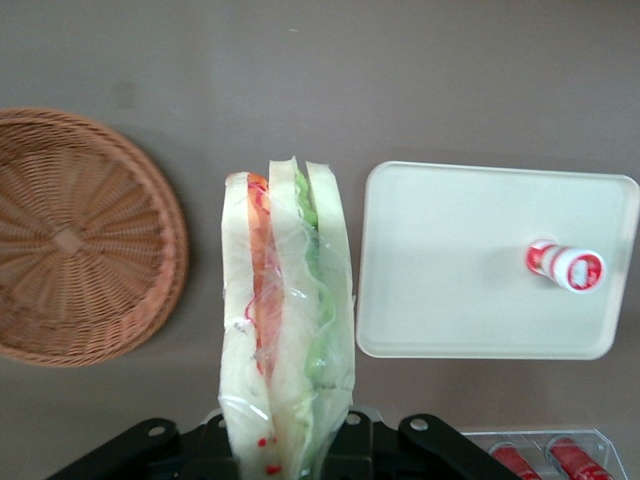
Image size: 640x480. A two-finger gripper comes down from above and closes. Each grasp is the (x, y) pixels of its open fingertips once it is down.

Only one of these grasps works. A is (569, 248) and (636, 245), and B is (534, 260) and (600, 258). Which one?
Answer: B

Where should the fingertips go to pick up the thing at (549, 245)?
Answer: [[555, 292], [578, 239]]

